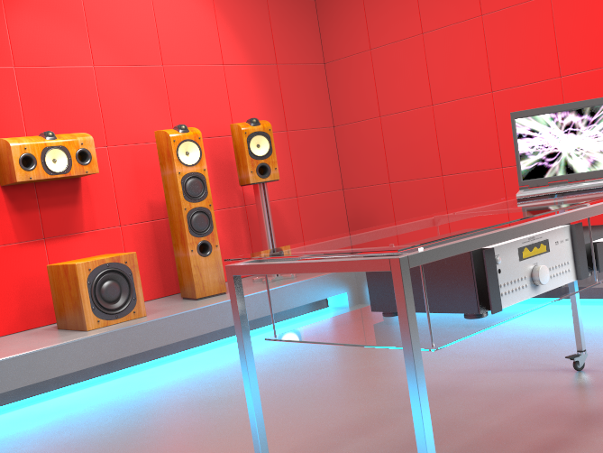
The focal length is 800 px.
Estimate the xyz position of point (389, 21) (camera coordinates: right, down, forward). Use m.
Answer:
(0.64, -1.48, 5.77)

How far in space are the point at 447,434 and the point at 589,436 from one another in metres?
0.43

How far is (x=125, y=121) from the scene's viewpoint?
5.11m

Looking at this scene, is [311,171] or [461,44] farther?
[311,171]

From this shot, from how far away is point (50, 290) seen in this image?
14.5 feet

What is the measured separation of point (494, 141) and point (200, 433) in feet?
10.4

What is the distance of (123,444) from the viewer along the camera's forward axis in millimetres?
2929

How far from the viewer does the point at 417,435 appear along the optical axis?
4.99 ft

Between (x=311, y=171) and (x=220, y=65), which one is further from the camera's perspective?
(x=311, y=171)

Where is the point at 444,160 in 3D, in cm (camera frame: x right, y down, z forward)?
(101, -47, 559)

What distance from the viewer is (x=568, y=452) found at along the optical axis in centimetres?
217

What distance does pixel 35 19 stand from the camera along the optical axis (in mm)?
4762

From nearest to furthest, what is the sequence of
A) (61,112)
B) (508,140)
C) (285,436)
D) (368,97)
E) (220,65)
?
(285,436), (61,112), (508,140), (220,65), (368,97)

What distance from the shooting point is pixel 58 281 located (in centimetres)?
435

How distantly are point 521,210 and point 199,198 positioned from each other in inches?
120

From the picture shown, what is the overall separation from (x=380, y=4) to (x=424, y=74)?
2.10 feet

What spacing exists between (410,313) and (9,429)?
248 centimetres

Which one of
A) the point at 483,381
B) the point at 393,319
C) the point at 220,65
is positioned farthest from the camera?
the point at 220,65

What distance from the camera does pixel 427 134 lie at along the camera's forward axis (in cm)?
566

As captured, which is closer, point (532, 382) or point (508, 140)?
point (532, 382)

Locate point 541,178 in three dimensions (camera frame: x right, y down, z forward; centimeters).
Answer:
(81, -16, 267)

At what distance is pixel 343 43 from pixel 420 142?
1.04 meters

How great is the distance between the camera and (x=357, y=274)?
5.26m
